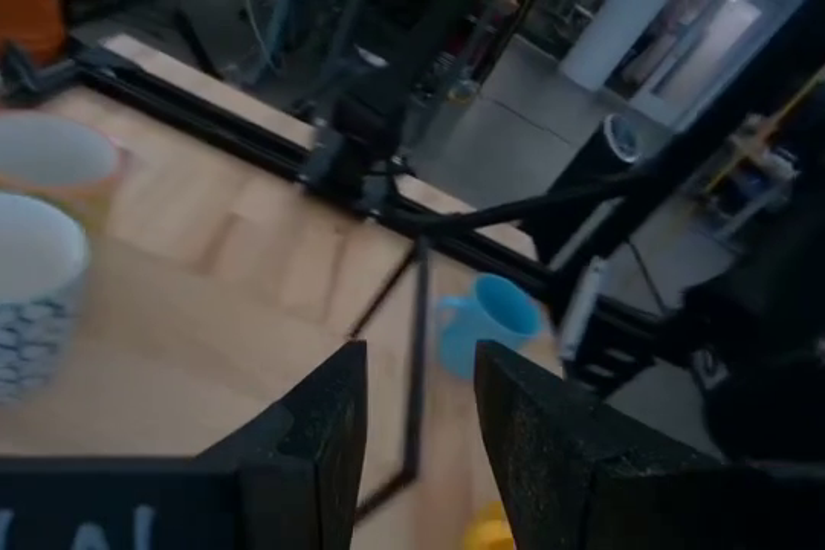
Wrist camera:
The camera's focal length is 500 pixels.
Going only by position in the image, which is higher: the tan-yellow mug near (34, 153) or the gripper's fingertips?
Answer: The tan-yellow mug near (34, 153)
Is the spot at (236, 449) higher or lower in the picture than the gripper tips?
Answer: Lower
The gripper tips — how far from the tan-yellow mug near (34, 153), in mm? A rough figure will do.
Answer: About 321 millimeters
